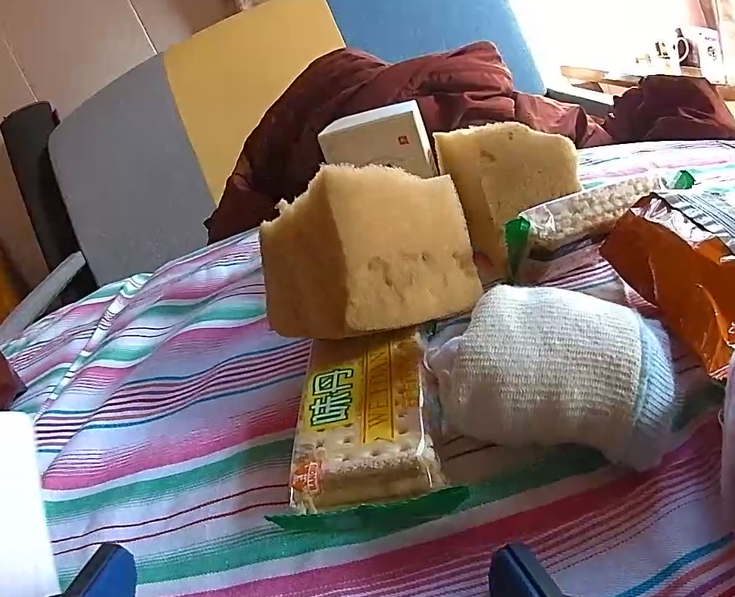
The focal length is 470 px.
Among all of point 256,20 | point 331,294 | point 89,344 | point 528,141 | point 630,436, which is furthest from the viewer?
point 256,20

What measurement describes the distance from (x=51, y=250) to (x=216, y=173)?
0.55 meters

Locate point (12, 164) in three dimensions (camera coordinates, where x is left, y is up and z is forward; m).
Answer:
(0.961, 0.458, 1.009)

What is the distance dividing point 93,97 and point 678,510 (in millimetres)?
1239

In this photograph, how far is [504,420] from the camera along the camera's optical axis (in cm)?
12.8

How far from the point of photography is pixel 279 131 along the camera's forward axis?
19.25 inches

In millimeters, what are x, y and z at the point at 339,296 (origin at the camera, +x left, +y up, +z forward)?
(10, 1, 168)

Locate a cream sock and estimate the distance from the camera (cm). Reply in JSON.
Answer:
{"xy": [551, 375], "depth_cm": 12.5}

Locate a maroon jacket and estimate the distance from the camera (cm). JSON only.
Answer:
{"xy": [452, 80], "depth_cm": 38.1}

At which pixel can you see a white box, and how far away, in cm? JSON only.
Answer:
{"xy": [376, 139], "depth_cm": 23.2}

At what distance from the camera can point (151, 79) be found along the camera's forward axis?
90.3cm

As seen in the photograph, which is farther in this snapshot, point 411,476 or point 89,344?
point 89,344

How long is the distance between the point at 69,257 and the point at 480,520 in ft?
3.86

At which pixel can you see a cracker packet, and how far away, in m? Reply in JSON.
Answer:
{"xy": [361, 424], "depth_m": 0.149}

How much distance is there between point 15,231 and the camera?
1.24 metres

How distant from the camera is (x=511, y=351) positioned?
0.434 ft

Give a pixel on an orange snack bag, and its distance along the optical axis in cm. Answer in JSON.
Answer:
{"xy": [692, 280], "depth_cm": 13.5}

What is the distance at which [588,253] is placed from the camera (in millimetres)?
212

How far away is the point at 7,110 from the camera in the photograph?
1051mm

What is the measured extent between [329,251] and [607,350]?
9.9cm

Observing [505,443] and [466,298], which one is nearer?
[505,443]

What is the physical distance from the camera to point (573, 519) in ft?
0.37
